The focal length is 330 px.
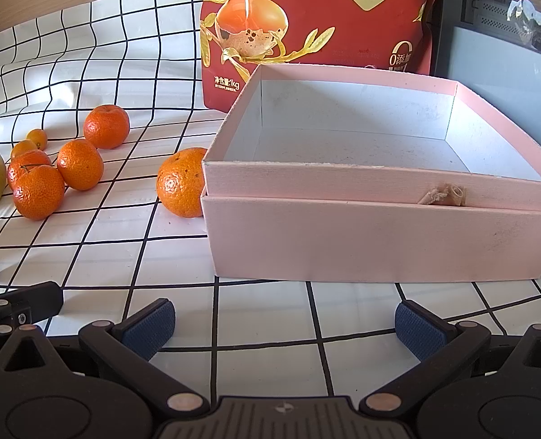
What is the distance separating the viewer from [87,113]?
1.126ft

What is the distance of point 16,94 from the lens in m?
0.337

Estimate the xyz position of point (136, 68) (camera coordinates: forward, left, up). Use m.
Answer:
(0.362, 0.165, 0.185)

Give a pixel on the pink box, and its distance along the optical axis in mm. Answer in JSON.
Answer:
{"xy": [388, 236], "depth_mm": 146}

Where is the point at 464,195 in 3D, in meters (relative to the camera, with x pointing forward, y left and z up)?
(0.126, -0.082, 0.010)

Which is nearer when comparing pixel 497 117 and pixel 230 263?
pixel 230 263

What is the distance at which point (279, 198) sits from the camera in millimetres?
143

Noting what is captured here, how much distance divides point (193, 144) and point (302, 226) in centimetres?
20.0

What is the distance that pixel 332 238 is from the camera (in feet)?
0.494

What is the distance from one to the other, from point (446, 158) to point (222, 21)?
26.2cm

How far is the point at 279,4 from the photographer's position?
27.3 cm

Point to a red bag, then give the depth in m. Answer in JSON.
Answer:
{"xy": [326, 2], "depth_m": 0.263}

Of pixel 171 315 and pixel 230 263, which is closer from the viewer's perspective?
pixel 171 315

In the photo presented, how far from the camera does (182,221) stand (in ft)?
0.711

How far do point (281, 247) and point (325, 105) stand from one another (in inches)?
7.40

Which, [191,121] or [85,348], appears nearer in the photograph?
[85,348]

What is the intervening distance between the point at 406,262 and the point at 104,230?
0.189 metres

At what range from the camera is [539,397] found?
4.4 centimetres

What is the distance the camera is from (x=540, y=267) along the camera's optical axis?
15.4 cm
